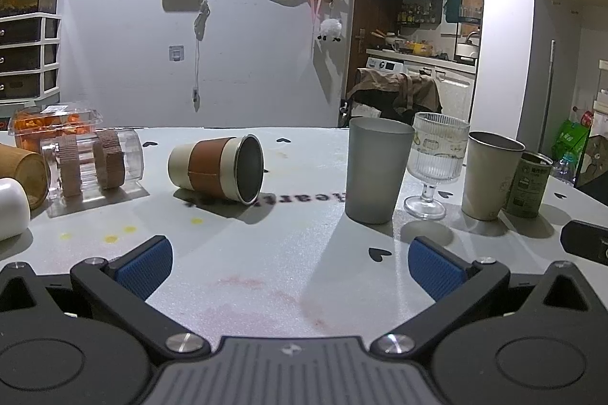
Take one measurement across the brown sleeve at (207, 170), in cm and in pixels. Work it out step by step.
Physical span ≈ 6.4 cm
Edges: (205, 193), (210, 139)
Span in the image = √((210 - 205)² + (193 - 139)²) = 54 px
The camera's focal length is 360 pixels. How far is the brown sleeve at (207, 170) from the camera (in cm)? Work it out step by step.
Depth = focal length · physical span / span in the image = 360 · 6.4 / 54 = 42.7 cm
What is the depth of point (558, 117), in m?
1.69
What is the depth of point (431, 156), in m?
0.40
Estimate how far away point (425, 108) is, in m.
1.49
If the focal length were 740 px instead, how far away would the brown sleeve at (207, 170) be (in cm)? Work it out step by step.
Depth = focal length · physical span / span in the image = 740 · 6.4 / 54 = 87.7 cm
